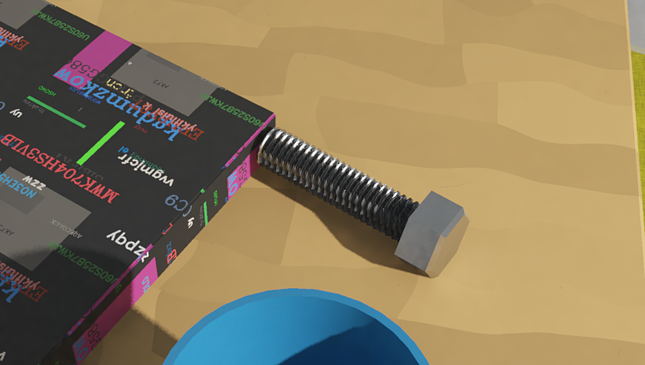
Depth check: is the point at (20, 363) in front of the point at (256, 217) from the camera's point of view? Yes
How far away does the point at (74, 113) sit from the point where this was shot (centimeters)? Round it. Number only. 49
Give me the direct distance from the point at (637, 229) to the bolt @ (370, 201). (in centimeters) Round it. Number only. 12
